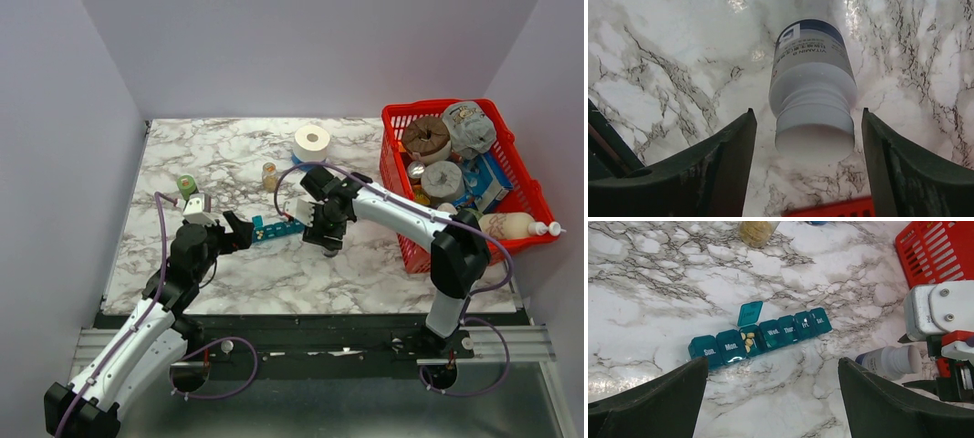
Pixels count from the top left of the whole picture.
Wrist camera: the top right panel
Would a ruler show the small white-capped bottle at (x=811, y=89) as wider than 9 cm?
no
